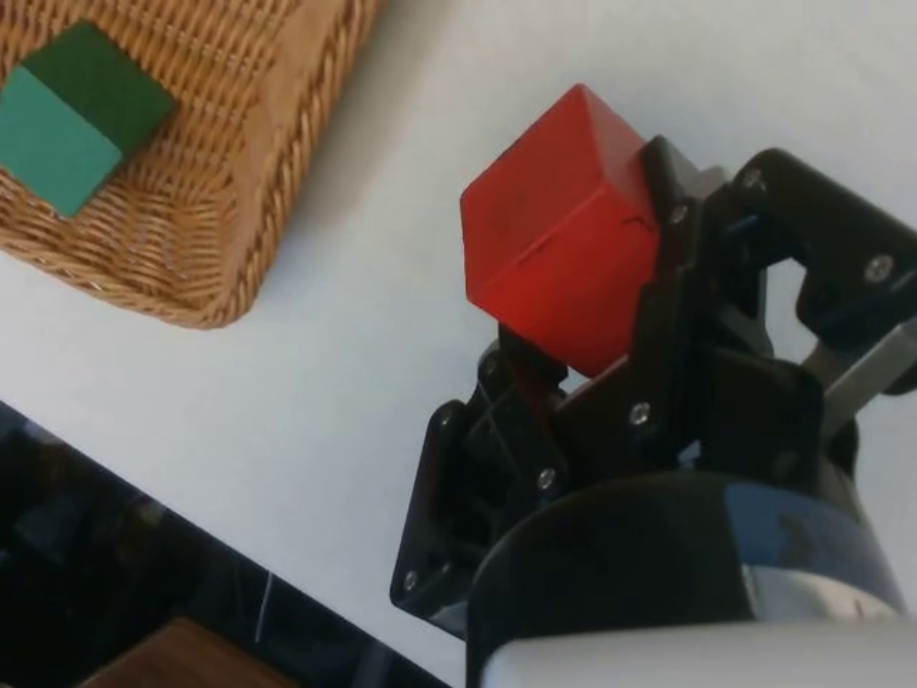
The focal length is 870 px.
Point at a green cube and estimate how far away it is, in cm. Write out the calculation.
Position in the image: (80, 106)
Edge pixels: (16, 176), (125, 55)
Size in the image = √((125 - 16)² + (176 - 55)²) = 163 px
Real size ≈ 6.8 cm
Distance from the camera = focal length × real size / size in the image = 870 × 6.8 / 163 = 36.3 cm
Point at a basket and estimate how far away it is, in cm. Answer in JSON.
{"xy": [176, 240], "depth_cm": 42.6}
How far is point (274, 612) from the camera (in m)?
1.262
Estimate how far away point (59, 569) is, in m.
1.978
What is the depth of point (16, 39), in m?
0.384
